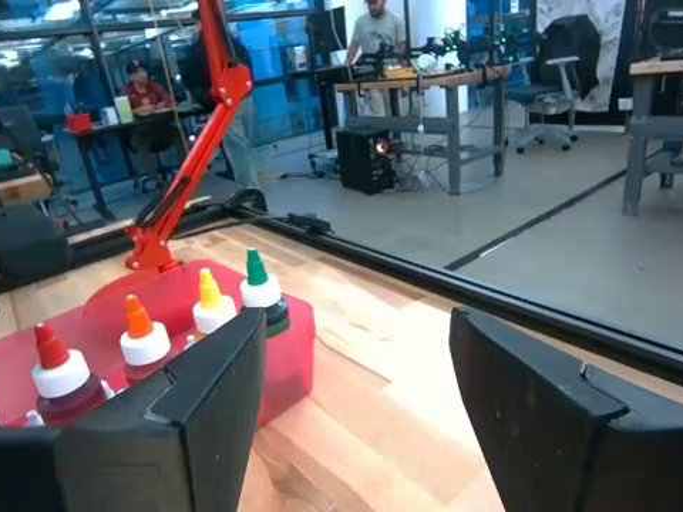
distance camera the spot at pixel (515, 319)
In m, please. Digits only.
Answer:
0.42
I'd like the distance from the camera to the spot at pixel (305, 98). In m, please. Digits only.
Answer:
4.46
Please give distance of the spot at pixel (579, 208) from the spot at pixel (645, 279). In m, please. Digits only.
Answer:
0.92
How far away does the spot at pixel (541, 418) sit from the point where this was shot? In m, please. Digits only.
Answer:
0.07
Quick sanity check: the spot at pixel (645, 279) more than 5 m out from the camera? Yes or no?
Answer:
No.
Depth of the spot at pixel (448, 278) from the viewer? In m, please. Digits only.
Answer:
0.48
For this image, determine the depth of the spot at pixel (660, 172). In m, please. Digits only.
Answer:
2.87
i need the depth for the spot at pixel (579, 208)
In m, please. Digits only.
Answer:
2.81
